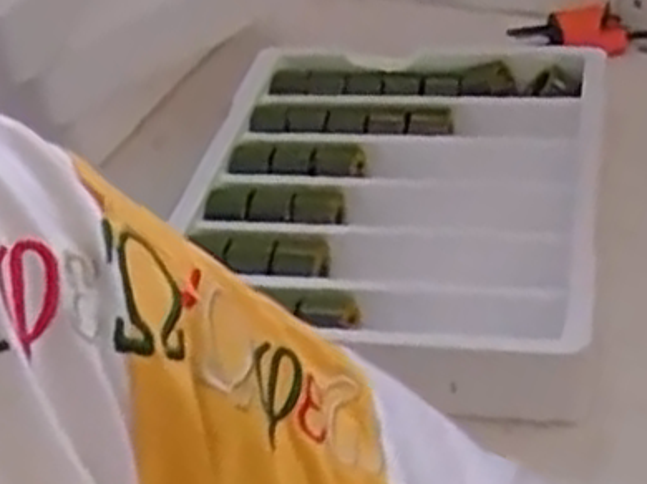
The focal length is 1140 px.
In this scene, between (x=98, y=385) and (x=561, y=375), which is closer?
(x=98, y=385)

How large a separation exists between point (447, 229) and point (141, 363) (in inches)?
17.33

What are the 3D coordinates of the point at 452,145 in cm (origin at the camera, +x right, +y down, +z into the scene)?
(8.4, -6.3, 74.1)

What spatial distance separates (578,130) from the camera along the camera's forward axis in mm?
732

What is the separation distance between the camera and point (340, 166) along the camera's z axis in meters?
0.74

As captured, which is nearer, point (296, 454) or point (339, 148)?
point (296, 454)

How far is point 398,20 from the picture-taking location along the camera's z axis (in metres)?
1.01

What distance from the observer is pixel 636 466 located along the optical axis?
0.58 m

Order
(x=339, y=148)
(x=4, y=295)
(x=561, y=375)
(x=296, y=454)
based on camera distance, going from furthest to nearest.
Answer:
(x=339, y=148) > (x=561, y=375) > (x=296, y=454) > (x=4, y=295)

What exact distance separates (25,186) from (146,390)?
5.1 centimetres

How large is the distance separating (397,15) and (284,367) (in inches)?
29.92

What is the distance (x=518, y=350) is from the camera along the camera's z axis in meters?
0.58

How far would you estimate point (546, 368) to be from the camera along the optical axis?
1.914ft

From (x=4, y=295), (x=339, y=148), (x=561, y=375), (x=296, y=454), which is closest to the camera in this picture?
(x=4, y=295)

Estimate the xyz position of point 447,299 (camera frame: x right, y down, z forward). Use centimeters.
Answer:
(6.8, 3.2, 62.8)

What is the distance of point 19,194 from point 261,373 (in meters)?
0.08

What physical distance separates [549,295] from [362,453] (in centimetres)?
32.3

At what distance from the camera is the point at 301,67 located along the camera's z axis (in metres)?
0.84

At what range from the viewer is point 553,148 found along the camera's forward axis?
726mm

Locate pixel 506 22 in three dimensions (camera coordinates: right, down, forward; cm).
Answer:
(15.6, -18.7, 95.6)

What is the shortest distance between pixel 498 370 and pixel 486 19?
0.45m

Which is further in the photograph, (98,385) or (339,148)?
(339,148)

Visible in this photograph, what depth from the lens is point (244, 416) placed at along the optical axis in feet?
0.91
